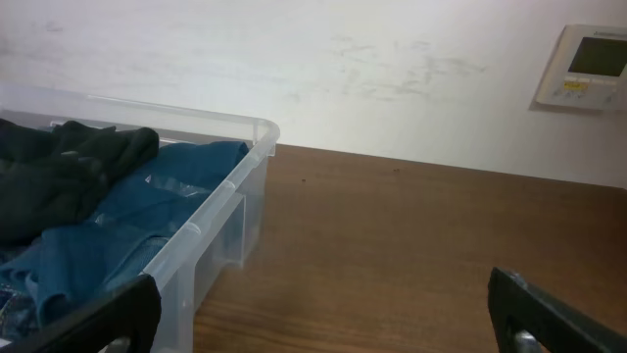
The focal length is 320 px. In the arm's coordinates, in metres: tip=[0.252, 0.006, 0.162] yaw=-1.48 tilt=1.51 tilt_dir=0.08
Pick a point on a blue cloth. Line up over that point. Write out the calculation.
Blue cloth: pixel (88, 255)
Spot straight below the gripper: below the image
Gap right in the image ≈ -0.139 m
Gap up in the image ≈ 0.089 m
Image right, in the arm's axes = (cos(yaw), sin(yaw)) = (cos(-1.48), sin(-1.48)) = (0.091, -0.996)
Image up, in the arm's axes = (-sin(yaw), cos(yaw)) = (0.996, 0.091)
Move = gap right × image right + gap up × image up = -0.139 × (0.091, -0.996) + 0.089 × (0.996, 0.091) = (0.076, 0.147) m
New position = tip + move = (0.252, 0.006) + (0.076, 0.147) = (0.328, 0.153) m
Length of the move = √(0.076² + 0.147²) = 0.165 m
Lined up before moving (within 0.02 m)? 0.165 ≥ 0.02, so no
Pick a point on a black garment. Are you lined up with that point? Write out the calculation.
Black garment: pixel (62, 165)
Spot straight below the gripper: below the image
Gap right in the image ≈ -0.192 m
Gap up in the image ≈ 0.153 m
Image right, in the arm's axes = (cos(yaw), sin(yaw)) = (cos(-1.48), sin(-1.48)) = (0.091, -0.996)
Image up, in the arm's axes = (-sin(yaw), cos(yaw)) = (0.996, 0.091)
Move = gap right × image right + gap up × image up = -0.192 × (0.091, -0.996) + 0.153 × (0.996, 0.091) = (0.135, 0.205) m
New position = tip + move = (0.252, 0.006) + (0.135, 0.205) = (0.387, 0.211) m
Length of the move = √(0.135² + 0.205²) = 0.245 m
Lined up (within 0.02 m)? 0.245 ≥ 0.02, so no
